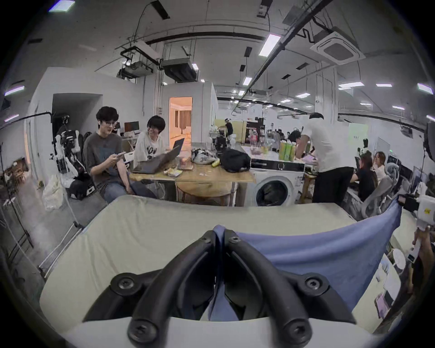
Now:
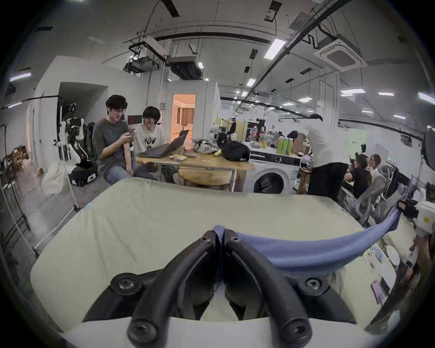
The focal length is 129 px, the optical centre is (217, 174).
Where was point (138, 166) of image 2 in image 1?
[133, 182]
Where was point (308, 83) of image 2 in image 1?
[305, 78]
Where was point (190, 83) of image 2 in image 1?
[185, 86]
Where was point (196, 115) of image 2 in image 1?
[194, 117]
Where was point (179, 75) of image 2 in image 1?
[174, 78]
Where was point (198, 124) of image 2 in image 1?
[196, 126]
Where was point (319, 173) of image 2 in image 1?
[324, 176]
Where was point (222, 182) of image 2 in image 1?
[223, 193]
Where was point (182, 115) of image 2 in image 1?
[180, 118]
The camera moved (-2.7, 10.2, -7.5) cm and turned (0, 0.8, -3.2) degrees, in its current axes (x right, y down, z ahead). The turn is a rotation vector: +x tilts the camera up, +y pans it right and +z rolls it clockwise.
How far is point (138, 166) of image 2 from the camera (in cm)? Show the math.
Match in image 1: (133, 182)
Lens distortion: too large to triangulate
Depth by eye ≈ 121.6 cm
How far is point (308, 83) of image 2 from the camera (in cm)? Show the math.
Match in image 1: (305, 78)
Lens distortion: too large to triangulate
Depth by eye ≈ 459.8 cm
